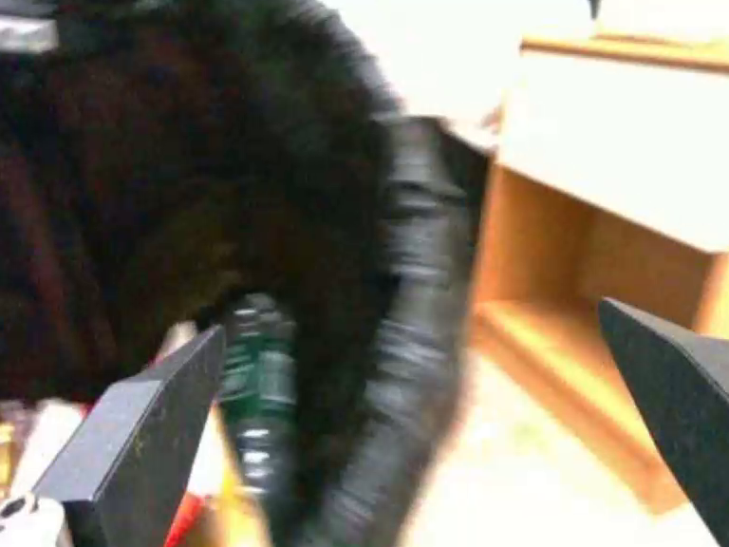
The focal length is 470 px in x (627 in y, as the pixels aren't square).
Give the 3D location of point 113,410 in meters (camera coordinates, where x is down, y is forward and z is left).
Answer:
(0.020, 0.091, 0.049)

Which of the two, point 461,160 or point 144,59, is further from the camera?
point 461,160

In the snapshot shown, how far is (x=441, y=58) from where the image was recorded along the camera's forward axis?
0.730 metres

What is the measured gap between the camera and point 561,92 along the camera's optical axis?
68.8 cm

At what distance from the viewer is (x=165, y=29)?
26.6cm

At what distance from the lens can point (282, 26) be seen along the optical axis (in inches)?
9.23

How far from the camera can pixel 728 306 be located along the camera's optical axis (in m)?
0.557

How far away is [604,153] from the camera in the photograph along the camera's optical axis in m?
0.633

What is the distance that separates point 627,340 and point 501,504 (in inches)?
21.02

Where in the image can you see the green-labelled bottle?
(258, 382)

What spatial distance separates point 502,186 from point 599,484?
405mm

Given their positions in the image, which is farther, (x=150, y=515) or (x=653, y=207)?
(x=653, y=207)

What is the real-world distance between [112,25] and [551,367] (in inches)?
27.32

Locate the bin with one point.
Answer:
(158, 174)

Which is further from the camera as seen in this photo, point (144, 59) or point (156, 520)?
point (144, 59)

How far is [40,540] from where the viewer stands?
0.067m

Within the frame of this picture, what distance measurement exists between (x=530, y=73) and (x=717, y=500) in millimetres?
734

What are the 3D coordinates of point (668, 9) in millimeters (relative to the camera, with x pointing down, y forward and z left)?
(-372, 858, -572)

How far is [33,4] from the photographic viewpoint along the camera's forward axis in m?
0.244
